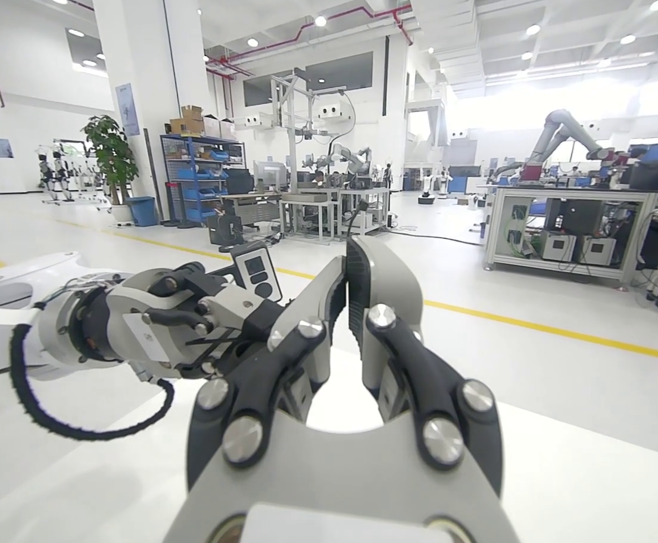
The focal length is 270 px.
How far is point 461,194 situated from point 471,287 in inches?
183.51

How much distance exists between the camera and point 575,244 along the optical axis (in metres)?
2.408

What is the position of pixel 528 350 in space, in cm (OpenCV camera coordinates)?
(120.3, 47.2, 154.6)

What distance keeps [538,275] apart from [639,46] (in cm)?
578.1

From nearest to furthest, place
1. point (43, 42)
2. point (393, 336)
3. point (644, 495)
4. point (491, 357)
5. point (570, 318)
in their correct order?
1. point (393, 336)
2. point (644, 495)
3. point (491, 357)
4. point (570, 318)
5. point (43, 42)

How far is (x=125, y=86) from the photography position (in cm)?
344.0

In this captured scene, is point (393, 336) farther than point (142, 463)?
No

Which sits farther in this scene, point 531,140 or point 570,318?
point 531,140

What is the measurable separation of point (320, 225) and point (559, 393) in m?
3.118

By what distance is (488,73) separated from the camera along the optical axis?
5652 millimetres

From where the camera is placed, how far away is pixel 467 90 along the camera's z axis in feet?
19.294

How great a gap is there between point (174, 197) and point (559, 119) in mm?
5064

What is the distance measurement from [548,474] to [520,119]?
748.9cm

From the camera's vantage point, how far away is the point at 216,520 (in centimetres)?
5.4

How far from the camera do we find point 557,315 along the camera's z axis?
1875 mm

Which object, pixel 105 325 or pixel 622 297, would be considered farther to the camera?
pixel 622 297

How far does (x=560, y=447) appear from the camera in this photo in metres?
0.395

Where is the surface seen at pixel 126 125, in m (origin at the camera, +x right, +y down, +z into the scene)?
(-2.765, -2.023, 3.722)

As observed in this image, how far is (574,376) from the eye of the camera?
1.350m

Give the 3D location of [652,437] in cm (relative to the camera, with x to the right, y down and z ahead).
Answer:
(132.5, 67.4, 103.5)

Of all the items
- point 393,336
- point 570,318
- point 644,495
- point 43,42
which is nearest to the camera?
point 393,336

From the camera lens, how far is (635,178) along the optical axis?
7.079 ft

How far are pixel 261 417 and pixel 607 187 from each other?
3590 millimetres
